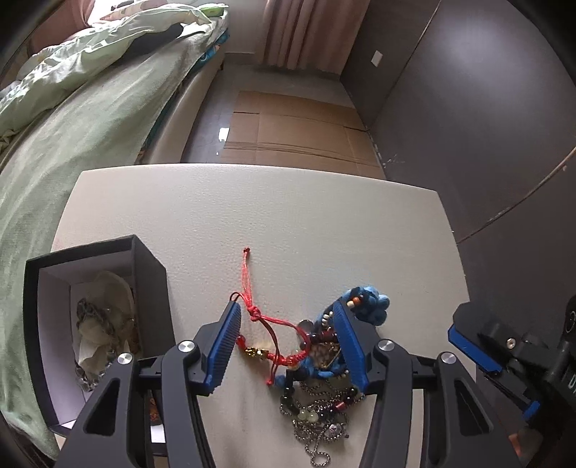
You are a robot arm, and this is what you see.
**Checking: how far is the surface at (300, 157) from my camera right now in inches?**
32.8 inches.

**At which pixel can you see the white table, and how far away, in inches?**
(251, 201), 7.2 inches

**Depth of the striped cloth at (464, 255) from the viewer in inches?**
No striped cloth in view.

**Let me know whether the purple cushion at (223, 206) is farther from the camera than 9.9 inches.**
Not in this picture.

